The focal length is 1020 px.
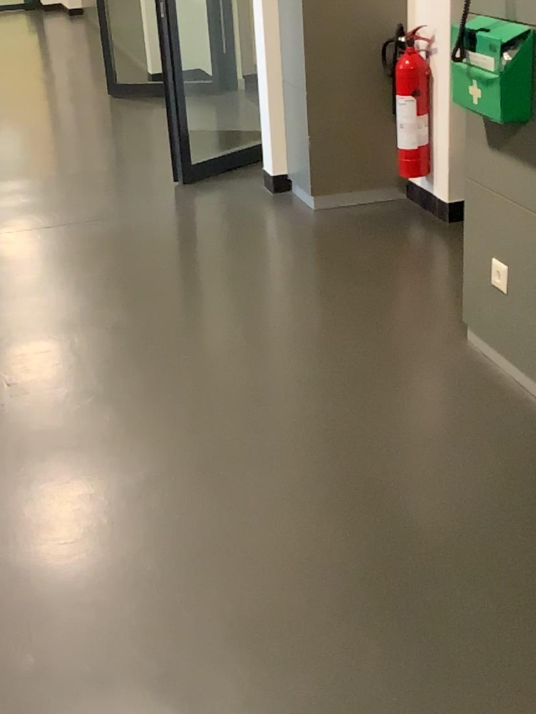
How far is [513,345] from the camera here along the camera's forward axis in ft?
10.4

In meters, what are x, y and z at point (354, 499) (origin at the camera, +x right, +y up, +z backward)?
(0.22, -0.37, -2.69)

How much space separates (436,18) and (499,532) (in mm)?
2621

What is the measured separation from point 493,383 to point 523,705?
4.48 feet

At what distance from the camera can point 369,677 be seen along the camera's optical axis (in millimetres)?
2101

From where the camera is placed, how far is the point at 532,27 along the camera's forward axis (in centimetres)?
271

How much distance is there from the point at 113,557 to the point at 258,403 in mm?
831

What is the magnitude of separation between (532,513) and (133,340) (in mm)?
1645

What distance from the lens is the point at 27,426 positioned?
3126mm

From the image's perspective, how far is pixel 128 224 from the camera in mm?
4912

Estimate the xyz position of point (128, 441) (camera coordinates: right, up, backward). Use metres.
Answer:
(-0.41, -0.25, -3.02)

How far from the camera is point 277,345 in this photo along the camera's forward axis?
11.7 ft

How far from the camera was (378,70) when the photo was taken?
4764mm

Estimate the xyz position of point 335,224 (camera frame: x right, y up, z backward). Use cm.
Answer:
(31, 62, -475)

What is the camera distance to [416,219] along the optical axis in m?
4.76

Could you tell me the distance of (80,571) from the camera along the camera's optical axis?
2478 millimetres
